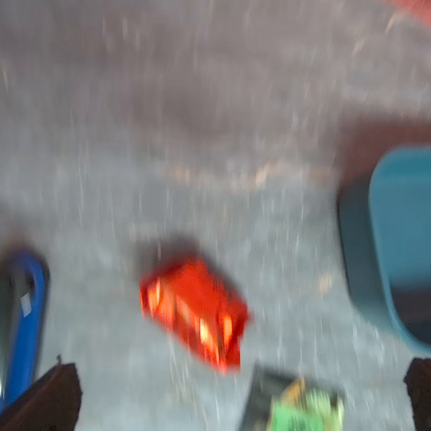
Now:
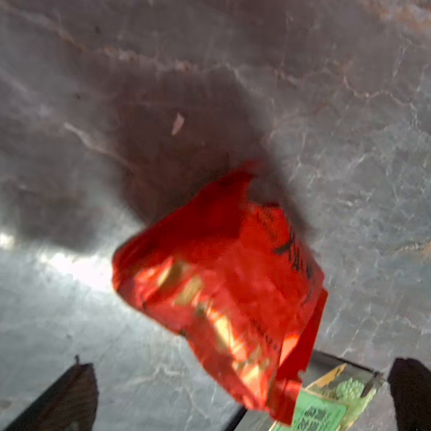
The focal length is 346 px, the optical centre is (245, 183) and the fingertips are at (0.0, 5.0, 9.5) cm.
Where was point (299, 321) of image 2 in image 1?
[227, 310]
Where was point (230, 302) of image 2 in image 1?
[186, 295]
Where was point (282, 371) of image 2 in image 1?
[227, 338]
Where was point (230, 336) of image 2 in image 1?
[190, 314]
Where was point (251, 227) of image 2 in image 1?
[188, 267]
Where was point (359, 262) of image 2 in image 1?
[277, 301]
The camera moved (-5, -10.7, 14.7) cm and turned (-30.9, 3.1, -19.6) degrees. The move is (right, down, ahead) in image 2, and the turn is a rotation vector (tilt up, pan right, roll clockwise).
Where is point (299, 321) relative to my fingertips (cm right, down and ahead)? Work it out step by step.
Same point in image 1: (227, 310)
Lens distortion: small
Corrected for the turn = (227, 310) rotated by (30.9, -3.1, 19.6) degrees = (201, 105)
Shift in y = 105 - 321 = -216 px
Pixels from centre = 105 - 183 = -78 px
Depth = (focal length * move down - pixels from centre * move ahead) / shift = (346 * (-10.7) - (-78) * 14.7) / (-216) = (-3702.2 - (-1146.6)) / (-216) = -2555.6 / (-216) = 11.8 cm
Right of the camera: about 1.8 cm
Down from the camera: about 4.4 cm
Offset = (right, down, depth) - fingertips = (1.8, 4.4, 11.8) - (0.0, 5.0, 9.5) = (1.8, -0.6, 2.3) cm
Between the fingers? no
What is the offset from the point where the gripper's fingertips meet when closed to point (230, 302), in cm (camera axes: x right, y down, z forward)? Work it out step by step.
Same point in image 1: (186, 295)
Lens distortion: small
Corrected for the turn = (186, 295) rotated by (30.9, -3.1, 19.6) degrees = (165, 77)
Shift in y = 77 - 302 = -225 px
Pixels from centre = 77 - 183 = -106 px
Depth = (focal length * move down - pixels from centre * move ahead) / shift = (346 * (-10.7) - (-106) * 14.7) / (-225) = (-3702.2 - (-1558.2)) / (-225) = -2144 / (-225) = 9.5 cm
Right of the camera: about -0.4 cm
Down from the camera: about 3.1 cm
Offset = (right, down, depth) - fingertips = (-0.4, 3.1, 9.5) - (0.0, 5.0, 9.5) = (-0.4, -1.9, 0.0) cm
Between the fingers? maybe
